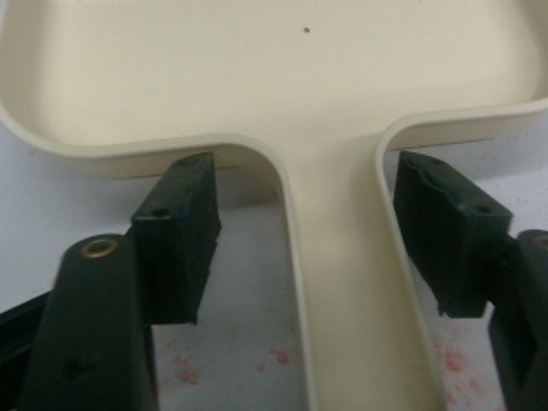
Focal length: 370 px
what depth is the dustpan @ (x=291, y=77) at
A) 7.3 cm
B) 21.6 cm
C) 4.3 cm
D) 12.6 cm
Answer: D
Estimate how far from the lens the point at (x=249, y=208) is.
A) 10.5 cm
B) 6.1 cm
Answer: A
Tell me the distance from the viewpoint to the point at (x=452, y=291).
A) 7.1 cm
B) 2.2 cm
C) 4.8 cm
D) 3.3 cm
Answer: A
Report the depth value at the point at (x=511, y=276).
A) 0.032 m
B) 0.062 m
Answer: B
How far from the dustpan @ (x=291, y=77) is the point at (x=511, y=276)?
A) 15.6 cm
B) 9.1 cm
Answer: B
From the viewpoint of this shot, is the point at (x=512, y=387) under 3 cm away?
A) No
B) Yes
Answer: A
